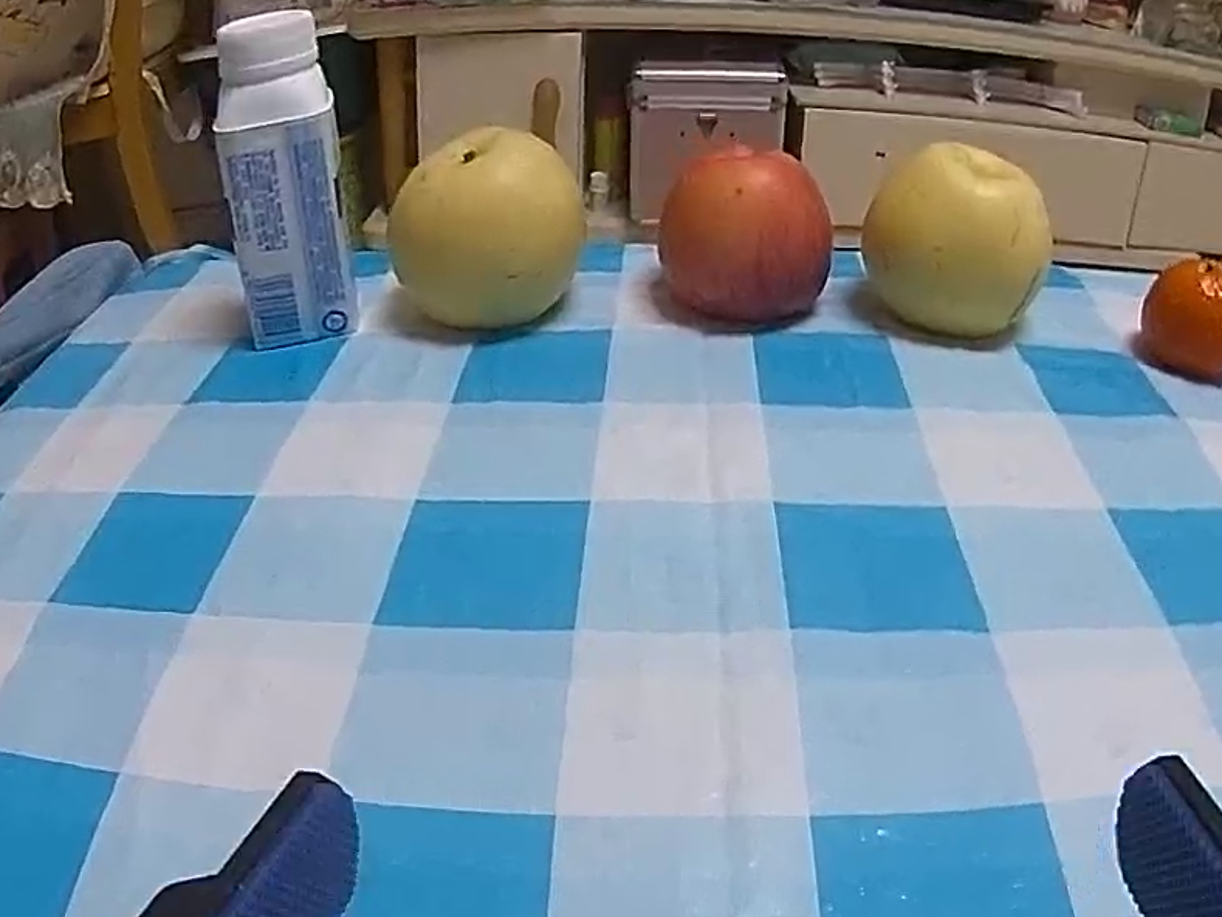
(1) Right or left: which direction should I push the orange @ 1196,316 to close its gap with the photo's centre line?
Solution: left
(2) If the orange @ 1196,316 and the red apple were accidentally swapped, on which side of the orange @ 1196,316 would the red apple then be, left or right?
Solution: right
(3) Which horizontal direction in the camera image points from the red apple toward the yellow pear: left or right?
Solution: left
